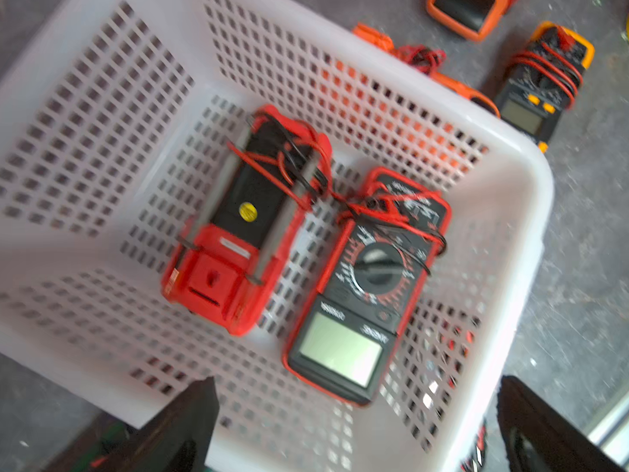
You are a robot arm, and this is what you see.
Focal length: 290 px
After rotating the frame by 180°, which direction from the red multimeter near column 249, row 222, right or left, would you look to find the red-and-black multimeter near column 364, row 284?
=> left
Sweeping across the picture rightward, which of the red-and-black multimeter near column 364, row 284 or the red multimeter near column 249, row 222 gets touched last?
=> the red-and-black multimeter
